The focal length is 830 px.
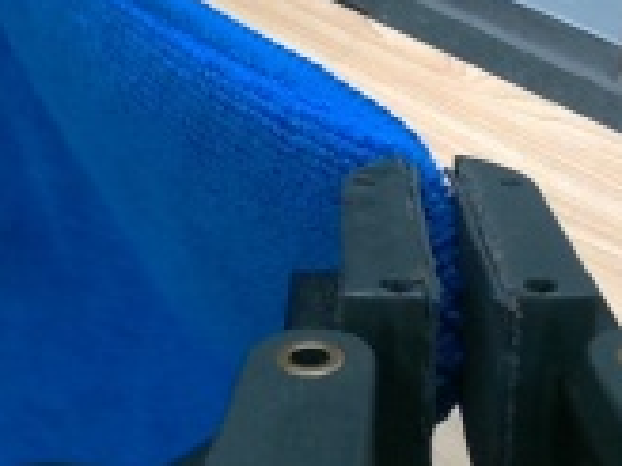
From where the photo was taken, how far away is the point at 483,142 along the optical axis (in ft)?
1.810

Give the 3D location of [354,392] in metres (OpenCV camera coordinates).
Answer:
(0.004, 0.013, 0.066)

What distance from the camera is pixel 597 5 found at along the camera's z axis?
1630mm

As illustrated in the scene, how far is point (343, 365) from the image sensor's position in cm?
7.0

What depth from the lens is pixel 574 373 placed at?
7.3 cm

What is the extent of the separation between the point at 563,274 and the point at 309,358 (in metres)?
0.026

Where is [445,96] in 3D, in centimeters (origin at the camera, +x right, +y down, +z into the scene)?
(9.9, -10.0, 59.4)

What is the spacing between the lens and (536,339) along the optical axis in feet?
0.247

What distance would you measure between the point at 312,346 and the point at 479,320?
0.022 m

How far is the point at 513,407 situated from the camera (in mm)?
77

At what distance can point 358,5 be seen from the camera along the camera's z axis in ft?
6.214

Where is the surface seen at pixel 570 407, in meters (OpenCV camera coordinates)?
(0.023, 0.016, 0.074)

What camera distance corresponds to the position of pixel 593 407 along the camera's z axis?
6.7cm

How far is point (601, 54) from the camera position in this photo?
5.474 feet

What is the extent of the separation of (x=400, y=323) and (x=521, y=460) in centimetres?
1.8

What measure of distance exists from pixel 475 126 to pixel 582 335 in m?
0.507
